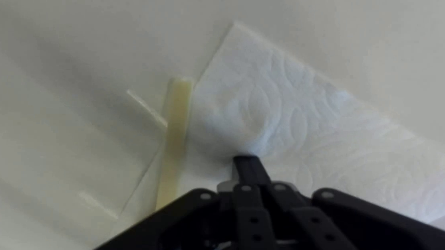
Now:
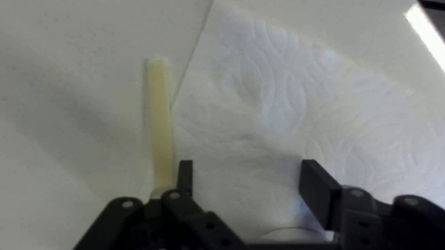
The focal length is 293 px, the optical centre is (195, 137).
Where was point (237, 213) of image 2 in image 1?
out of view
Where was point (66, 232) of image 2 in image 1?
out of view
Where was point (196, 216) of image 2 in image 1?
on the gripper
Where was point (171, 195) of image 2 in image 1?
on the gripper
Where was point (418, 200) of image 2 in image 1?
on the gripper
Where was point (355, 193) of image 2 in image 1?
on the gripper
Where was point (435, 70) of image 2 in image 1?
out of view
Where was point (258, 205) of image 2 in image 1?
out of view
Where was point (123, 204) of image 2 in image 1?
on the gripper
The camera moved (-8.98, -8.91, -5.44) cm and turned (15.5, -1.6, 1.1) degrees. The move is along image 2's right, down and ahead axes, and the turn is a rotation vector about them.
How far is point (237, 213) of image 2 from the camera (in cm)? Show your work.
Match in image 1: out of view, so can't triangulate
Estimated depth ≈ 18.3 cm
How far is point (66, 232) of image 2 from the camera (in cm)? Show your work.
Match in image 1: out of view, so can't triangulate
Estimated depth ≈ 19.0 cm
